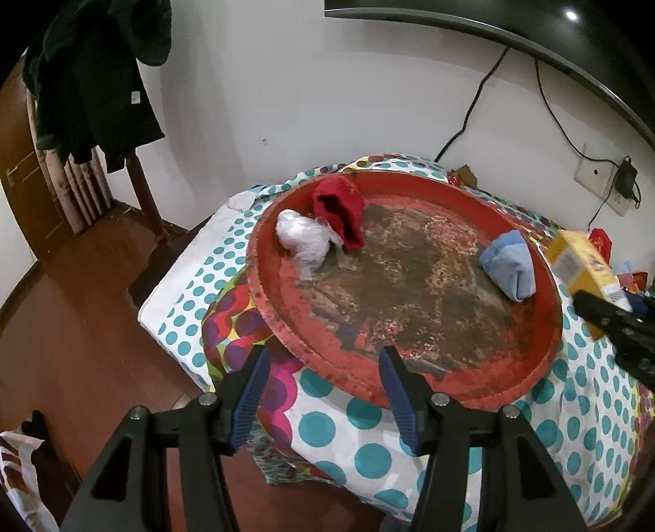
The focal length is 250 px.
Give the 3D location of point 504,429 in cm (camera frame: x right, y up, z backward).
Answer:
(5.6, -4.6, -5.3)

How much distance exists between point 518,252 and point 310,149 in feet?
1.721

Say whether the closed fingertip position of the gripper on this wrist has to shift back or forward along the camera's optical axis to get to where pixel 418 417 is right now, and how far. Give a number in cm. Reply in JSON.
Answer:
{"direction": "back", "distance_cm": 6.3}

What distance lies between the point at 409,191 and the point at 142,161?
4.559 feet

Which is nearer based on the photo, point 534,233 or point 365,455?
point 365,455

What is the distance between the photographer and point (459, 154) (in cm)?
39.7

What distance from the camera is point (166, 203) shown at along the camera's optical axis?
113.2 centimetres

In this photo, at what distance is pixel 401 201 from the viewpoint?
1.131 feet

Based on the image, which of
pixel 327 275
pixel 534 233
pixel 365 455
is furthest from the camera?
pixel 534 233

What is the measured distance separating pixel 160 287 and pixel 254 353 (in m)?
0.432

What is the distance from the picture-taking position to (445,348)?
18.5cm

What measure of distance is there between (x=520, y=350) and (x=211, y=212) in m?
1.089

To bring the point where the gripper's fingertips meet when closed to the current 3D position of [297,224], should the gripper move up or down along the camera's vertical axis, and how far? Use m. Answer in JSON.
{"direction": "up", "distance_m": 0.090}

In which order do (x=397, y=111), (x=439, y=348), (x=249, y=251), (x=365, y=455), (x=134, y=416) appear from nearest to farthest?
(x=134, y=416)
(x=365, y=455)
(x=439, y=348)
(x=249, y=251)
(x=397, y=111)

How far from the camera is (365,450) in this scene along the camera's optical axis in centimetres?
13.5

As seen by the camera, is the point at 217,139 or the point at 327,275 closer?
the point at 327,275

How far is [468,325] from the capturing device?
7.86 inches

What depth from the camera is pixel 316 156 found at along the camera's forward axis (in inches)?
22.44

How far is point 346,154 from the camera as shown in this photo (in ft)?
1.735

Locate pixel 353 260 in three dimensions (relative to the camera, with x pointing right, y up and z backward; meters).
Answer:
(0.031, 0.023, -0.257)

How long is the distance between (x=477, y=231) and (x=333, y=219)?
8.58 inches

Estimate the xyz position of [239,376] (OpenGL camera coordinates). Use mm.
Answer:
(-32, -36, -89)

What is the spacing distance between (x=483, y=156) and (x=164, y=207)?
4.786 feet

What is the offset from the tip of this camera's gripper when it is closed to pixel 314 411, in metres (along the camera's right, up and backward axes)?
(-0.006, -0.052, -0.024)

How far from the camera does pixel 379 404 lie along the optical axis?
0.123 meters

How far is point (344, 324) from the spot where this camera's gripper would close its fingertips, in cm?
7.5
